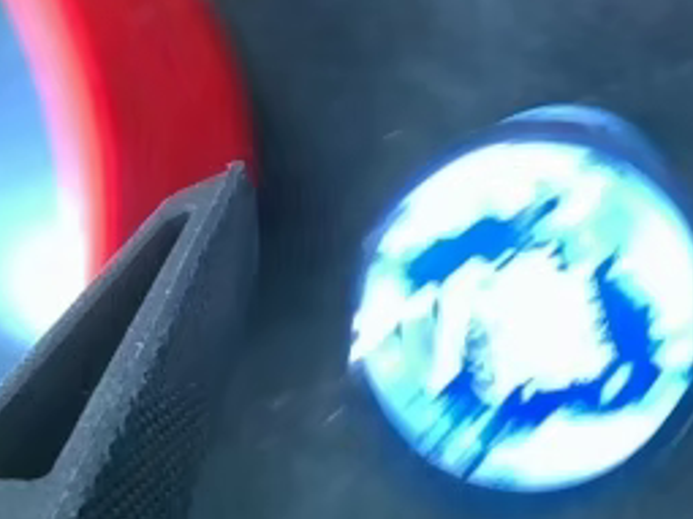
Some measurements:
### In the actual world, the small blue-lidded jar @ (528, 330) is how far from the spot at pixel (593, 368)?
roughly 0.009 metres

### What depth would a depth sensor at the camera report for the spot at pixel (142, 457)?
roughly 0.092 metres

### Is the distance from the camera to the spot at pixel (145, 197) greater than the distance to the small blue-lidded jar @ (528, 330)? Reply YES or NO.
YES

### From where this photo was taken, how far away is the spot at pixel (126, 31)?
roughly 0.144 metres

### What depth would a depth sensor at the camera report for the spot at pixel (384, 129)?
roughly 0.183 metres

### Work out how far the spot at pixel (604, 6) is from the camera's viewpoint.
roughly 0.165 metres

